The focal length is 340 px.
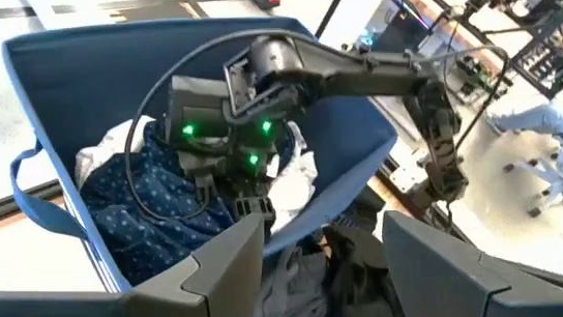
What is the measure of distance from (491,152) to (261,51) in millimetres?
2980

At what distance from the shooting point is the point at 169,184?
39.0cm

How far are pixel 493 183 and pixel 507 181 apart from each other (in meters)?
0.194

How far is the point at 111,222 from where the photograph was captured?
0.332 m

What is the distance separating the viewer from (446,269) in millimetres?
67

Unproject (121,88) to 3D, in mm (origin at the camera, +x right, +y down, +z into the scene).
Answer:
(-200, -87, 425)

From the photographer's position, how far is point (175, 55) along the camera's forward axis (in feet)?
1.454

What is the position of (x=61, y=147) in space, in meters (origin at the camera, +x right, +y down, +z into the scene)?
(-0.273, -0.013, 0.419)

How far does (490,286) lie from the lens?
0.189 feet

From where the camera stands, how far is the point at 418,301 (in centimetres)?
7.9

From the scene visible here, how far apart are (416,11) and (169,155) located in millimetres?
2162

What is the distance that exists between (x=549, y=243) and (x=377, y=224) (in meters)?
2.408

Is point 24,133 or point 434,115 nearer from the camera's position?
point 434,115

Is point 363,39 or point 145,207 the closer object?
point 145,207

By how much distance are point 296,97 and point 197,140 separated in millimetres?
124

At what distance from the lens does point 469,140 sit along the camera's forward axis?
8.884ft

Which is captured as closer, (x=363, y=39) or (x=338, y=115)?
(x=338, y=115)

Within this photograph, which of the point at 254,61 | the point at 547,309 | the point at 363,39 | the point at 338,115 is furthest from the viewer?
the point at 363,39

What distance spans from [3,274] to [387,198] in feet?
2.269

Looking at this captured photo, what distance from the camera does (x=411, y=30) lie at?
2204mm

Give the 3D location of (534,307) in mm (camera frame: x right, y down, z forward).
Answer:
(36, 21, 46)

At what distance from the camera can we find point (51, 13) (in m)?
1.677

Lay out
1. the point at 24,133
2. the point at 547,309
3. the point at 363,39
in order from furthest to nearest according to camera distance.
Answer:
the point at 363,39
the point at 24,133
the point at 547,309
